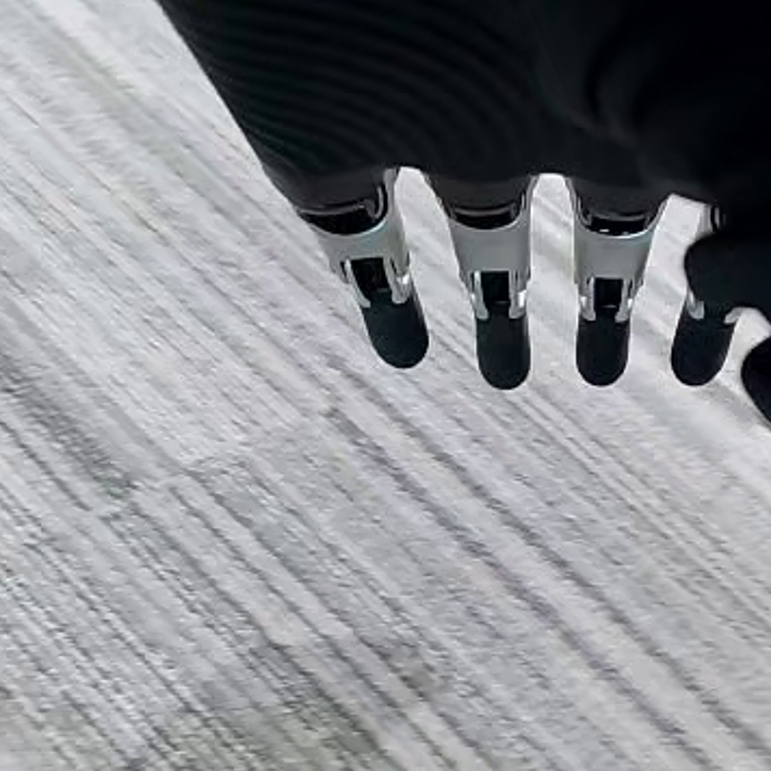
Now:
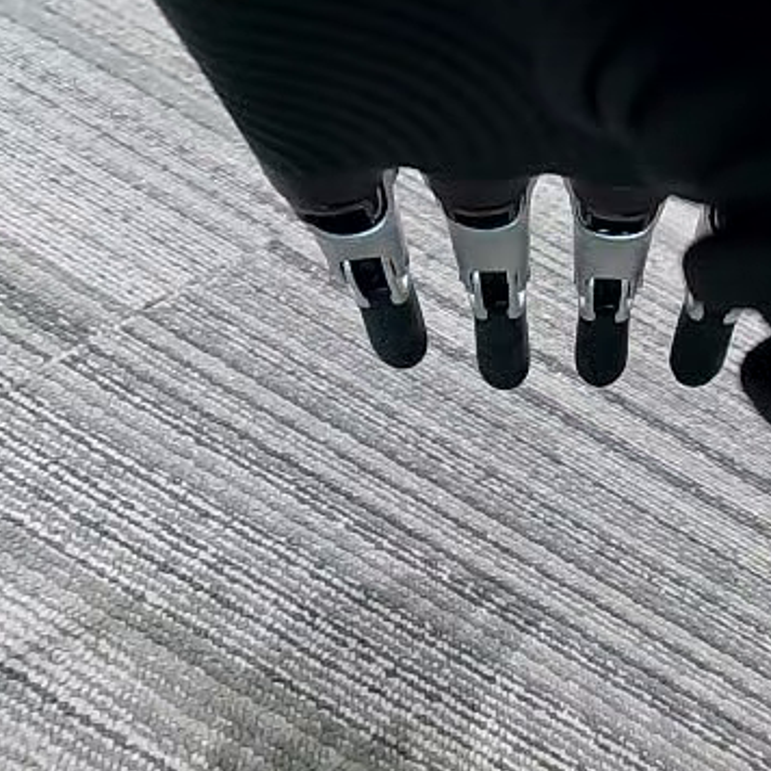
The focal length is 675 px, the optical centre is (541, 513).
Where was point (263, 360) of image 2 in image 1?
[290, 538]
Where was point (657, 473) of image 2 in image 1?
[642, 714]
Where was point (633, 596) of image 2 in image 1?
out of view
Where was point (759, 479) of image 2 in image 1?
[741, 735]
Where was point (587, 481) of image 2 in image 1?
[572, 715]
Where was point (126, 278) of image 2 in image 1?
[185, 433]
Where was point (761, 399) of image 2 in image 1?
on the gripper
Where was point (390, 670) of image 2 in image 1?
out of view
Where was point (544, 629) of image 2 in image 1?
out of view
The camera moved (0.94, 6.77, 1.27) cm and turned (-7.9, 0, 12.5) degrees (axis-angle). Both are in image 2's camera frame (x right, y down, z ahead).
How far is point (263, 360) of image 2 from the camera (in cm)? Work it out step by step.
Same point in image 1: (290, 538)
Lens distortion: small
Without the rotation = (290, 538) rotated by (7.9, 0, -12.5) degrees = (292, 499)
Parallax in y = 499 - 360 = 139 px
Pixels from centre = 499 - 513 = -14 px
Depth = (focal length × move down - pixels from centre × move ahead) / parallax = (675 × 6.77 - (-14) × 1.27) / 139 = (4569.75 - (-17.78)) / 139 = 4587.53 / 139 = 33.0 cm
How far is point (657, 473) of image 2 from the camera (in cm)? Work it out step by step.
Same point in image 1: (642, 714)
Lens distortion: small
Without the rotation = (642, 714) rotated by (7.9, 0, -12.5) degrees = (669, 591)
Parallax in y = 591 - 473 = 118 px
Pixels from centre = 591 - 513 = 78 px
Depth = (focal length × move down - pixels from centre × move ahead) / parallax = (675 × 6.77 - 78 × 1.27) / 118 = (4569.75 - 99.06) / 118 = 4470.69 / 118 = 37.9 cm
